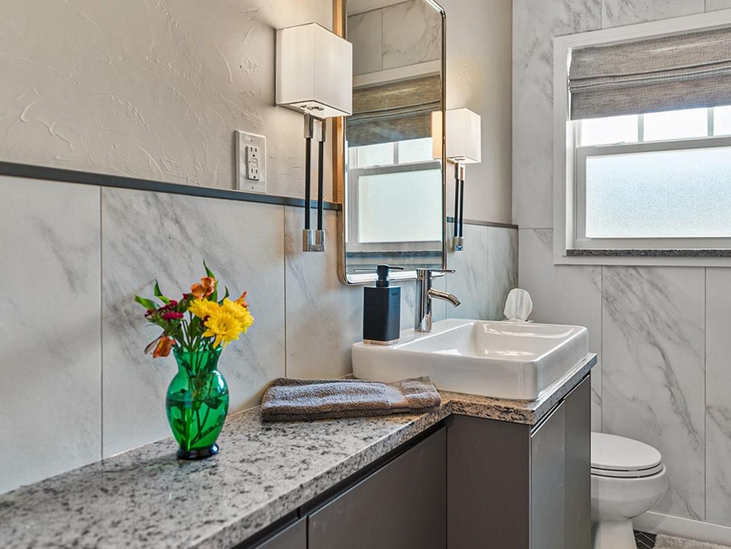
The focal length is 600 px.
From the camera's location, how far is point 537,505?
137cm

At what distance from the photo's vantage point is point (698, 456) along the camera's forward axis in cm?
245

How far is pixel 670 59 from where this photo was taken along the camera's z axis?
2.46 metres

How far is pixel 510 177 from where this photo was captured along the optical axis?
281cm

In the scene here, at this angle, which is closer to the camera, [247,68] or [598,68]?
[247,68]

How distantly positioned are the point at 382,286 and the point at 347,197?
26 centimetres

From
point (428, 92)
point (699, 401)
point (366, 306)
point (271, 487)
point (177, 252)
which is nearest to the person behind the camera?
point (271, 487)

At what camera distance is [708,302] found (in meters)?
2.41

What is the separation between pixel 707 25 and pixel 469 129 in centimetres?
120

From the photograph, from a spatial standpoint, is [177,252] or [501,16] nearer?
[177,252]

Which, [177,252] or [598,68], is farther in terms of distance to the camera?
[598,68]

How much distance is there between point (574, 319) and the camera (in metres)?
2.70

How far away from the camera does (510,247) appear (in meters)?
2.76

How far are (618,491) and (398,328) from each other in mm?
1094

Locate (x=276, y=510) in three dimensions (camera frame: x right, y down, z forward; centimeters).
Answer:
(-12, 32, 84)

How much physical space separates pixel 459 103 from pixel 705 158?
112cm

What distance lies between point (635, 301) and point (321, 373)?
1649 mm

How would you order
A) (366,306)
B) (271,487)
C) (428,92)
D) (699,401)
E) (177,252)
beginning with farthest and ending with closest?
(699,401) > (428,92) > (366,306) > (177,252) > (271,487)

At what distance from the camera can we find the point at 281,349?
1.41 meters

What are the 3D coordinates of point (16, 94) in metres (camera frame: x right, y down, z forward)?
(-0.50, -0.26, 0.91)

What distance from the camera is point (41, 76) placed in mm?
936

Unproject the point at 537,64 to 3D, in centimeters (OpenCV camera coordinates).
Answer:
(82, -99, 276)

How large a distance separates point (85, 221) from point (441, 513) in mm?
941
